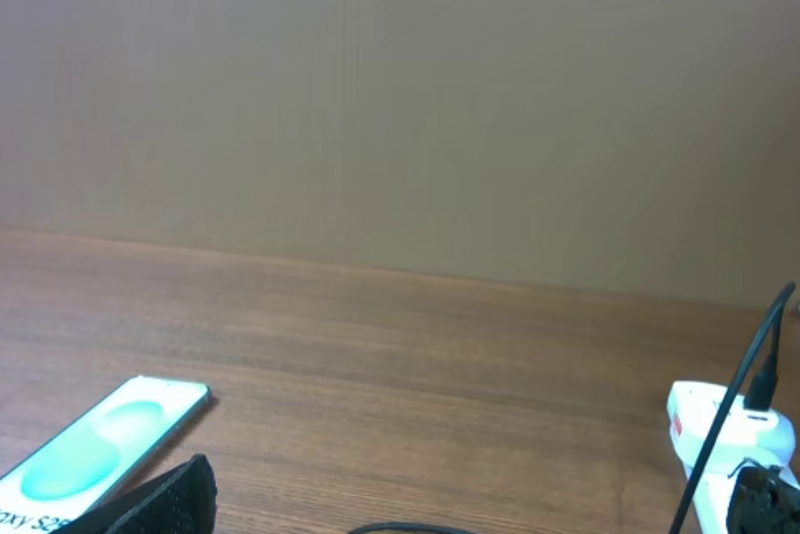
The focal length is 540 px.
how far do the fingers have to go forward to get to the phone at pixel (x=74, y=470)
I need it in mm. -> Roughly 175mm ahead of the tips.
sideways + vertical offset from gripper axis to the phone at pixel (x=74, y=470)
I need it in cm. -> It's 24.4cm left and 16.0cm down.
